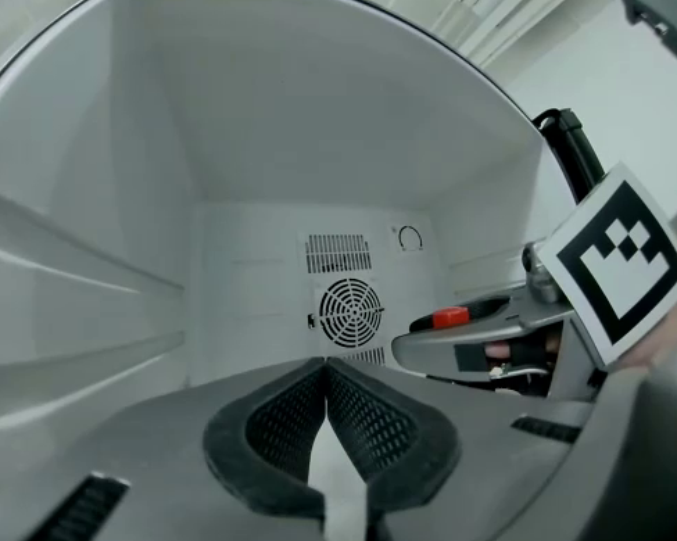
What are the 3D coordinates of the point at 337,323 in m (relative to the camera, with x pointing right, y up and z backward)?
(0.000, -0.062, -0.239)

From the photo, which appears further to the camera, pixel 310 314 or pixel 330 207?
pixel 330 207

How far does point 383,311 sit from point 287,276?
12.7cm

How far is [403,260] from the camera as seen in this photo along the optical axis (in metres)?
0.288

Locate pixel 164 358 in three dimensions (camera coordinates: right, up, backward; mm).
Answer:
(-143, -78, -136)

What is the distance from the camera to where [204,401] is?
0.064 metres

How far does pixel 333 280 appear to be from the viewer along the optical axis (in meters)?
0.246

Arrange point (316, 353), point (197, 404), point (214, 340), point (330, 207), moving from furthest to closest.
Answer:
point (330, 207)
point (316, 353)
point (214, 340)
point (197, 404)

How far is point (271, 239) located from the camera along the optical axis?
22.6 cm

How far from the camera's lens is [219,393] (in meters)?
0.070

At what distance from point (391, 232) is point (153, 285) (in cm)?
28.0

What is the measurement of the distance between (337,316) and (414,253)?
14.8 cm

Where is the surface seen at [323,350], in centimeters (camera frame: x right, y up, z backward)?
(-1.5, -8.9, -22.7)

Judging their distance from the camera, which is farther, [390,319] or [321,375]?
[390,319]

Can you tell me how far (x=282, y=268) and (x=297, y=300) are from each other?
0.129 feet

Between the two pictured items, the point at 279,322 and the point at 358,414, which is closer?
the point at 358,414

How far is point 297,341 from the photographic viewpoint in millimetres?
219

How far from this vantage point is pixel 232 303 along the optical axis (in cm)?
20.1

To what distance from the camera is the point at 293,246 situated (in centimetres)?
23.5

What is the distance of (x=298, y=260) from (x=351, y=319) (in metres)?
0.094

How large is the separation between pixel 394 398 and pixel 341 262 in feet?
0.626

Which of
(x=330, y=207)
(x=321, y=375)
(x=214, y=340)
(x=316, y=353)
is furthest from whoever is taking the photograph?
(x=330, y=207)

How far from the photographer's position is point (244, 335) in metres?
0.201
